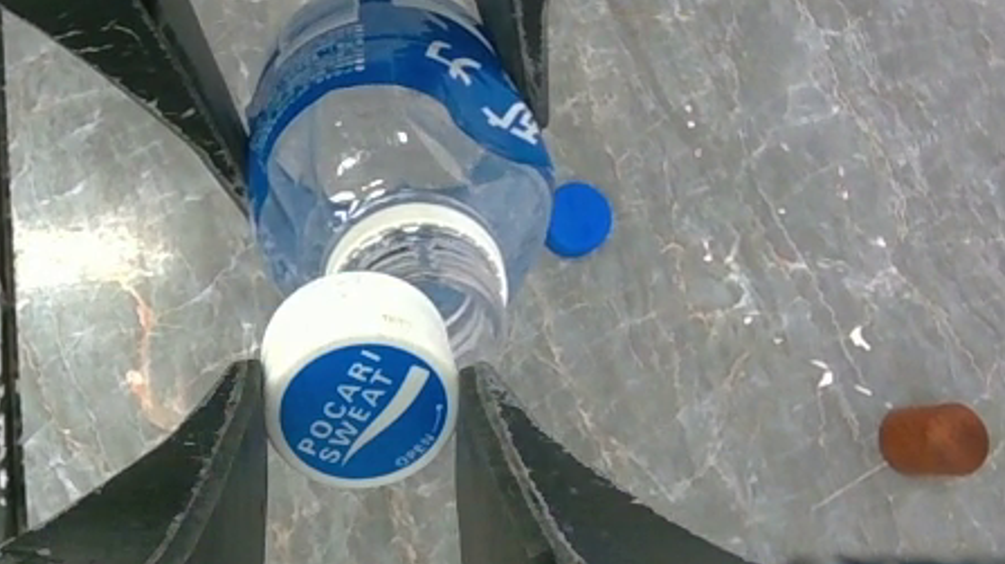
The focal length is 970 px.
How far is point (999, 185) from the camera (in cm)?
44.5
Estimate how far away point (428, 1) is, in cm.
21.9
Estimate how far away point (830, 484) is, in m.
0.404
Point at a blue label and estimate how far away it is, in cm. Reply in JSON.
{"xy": [363, 403], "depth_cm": 13.9}
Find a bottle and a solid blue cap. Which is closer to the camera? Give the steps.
Bottle: pixel (396, 147), depth ≈ 17.7 cm
Solid blue cap: pixel (581, 207), depth ≈ 40.0 cm
Depths: 17.7 < 40.0
Closer to the camera: bottle
